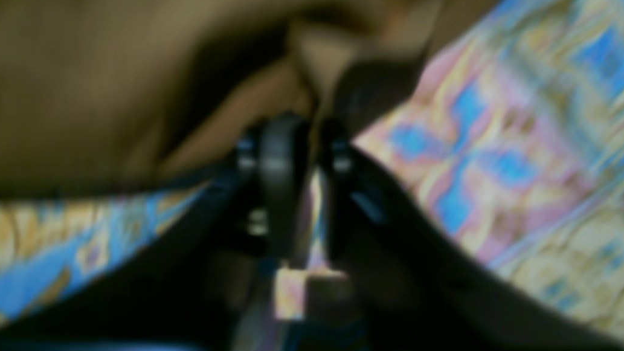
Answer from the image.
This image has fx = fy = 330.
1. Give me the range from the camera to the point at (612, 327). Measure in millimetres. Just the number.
125
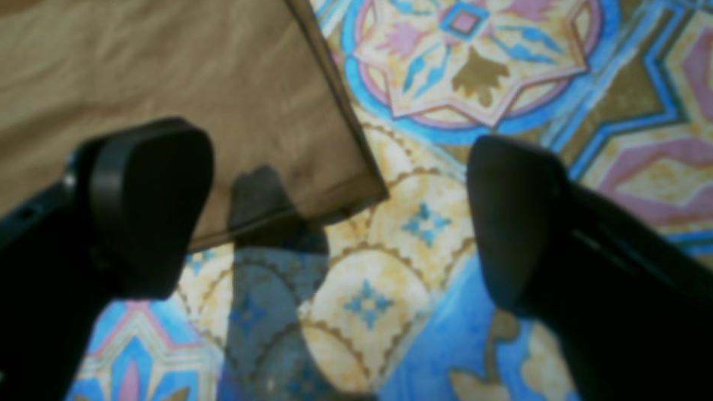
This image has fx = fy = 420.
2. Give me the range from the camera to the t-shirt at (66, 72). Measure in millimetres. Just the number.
140
